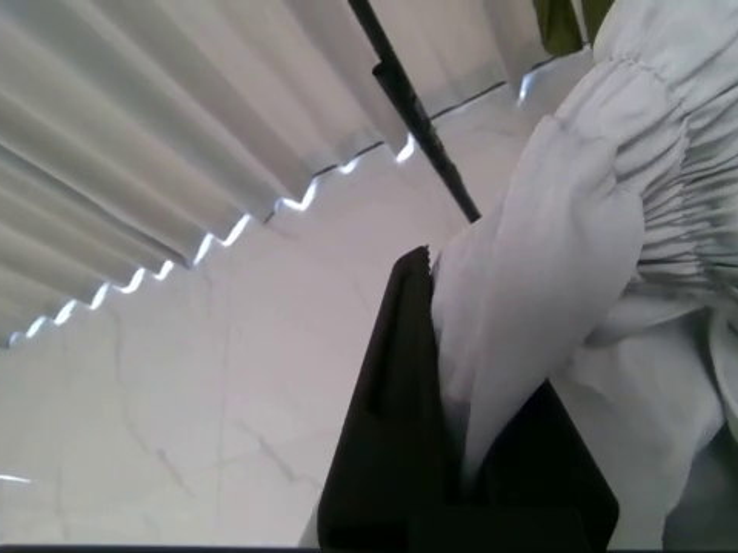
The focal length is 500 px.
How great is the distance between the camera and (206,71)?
1.43 metres

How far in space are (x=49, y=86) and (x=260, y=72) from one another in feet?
1.78

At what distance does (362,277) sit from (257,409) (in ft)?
1.60

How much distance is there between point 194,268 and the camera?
190.9 cm

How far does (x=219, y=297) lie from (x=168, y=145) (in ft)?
1.75

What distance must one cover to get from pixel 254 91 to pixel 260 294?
2.079 ft

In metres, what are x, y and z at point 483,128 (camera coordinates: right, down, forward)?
(0.359, -0.462, 1.544)

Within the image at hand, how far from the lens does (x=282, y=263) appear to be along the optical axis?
5.555 ft

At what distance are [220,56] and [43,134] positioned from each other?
54.9cm

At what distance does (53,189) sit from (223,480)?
101.3cm

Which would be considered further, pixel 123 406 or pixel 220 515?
pixel 123 406

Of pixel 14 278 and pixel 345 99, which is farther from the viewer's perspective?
pixel 14 278

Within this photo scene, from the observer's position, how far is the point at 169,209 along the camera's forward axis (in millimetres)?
1766

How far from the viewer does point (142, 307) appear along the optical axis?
1954 millimetres

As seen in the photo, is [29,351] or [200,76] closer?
[200,76]

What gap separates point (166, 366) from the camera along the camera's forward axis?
1737 millimetres

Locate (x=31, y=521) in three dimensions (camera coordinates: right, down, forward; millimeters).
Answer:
(-1122, 818, 1703)

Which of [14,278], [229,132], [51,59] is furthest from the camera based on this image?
[14,278]

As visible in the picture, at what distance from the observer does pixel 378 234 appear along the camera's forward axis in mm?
1545

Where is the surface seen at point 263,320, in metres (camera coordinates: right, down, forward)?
(-0.332, 0.141, 1.617)

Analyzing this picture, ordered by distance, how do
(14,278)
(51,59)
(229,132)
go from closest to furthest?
1. (51,59)
2. (229,132)
3. (14,278)

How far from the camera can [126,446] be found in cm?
165.4

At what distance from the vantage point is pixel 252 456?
1.38 m
